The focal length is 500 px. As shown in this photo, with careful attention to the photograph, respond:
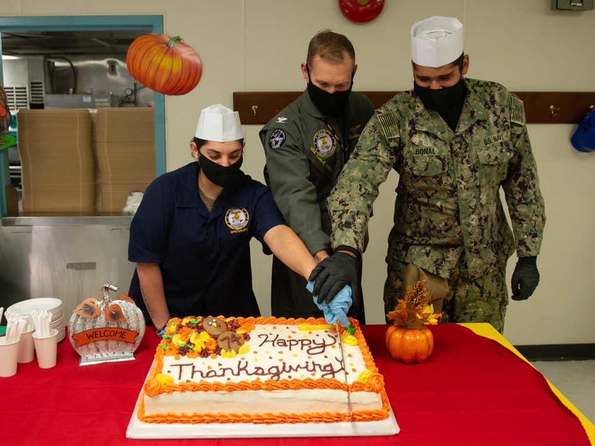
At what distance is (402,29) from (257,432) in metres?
2.62

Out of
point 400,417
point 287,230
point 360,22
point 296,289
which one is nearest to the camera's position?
point 400,417

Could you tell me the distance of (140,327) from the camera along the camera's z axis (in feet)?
5.16

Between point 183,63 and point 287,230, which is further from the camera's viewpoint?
point 183,63

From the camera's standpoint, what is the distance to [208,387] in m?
1.23

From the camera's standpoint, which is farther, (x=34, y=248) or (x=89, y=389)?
(x=34, y=248)

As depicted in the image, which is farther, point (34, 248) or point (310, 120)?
point (34, 248)

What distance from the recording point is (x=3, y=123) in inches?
116

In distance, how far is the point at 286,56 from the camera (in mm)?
3067

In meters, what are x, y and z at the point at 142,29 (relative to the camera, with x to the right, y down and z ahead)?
(-0.98, -1.22, 3.14)

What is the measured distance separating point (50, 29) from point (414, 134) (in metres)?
2.48

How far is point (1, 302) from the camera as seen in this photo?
326 cm

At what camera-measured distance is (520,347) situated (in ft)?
11.3

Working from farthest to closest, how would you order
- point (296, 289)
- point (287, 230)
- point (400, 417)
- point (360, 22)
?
point (360, 22) > point (296, 289) > point (287, 230) > point (400, 417)

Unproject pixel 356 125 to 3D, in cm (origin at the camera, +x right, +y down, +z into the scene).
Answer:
(26, -43, 217)

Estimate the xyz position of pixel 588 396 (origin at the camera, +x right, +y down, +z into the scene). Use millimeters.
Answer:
(1735, 1034, 2937)

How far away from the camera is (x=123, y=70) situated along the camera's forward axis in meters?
5.35

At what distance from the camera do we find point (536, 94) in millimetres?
3087

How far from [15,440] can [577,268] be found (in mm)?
3399

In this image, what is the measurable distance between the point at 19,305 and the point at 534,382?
1659mm

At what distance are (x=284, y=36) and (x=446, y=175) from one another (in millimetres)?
1668

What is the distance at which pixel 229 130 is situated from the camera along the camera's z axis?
184 cm

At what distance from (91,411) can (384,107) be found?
1411mm
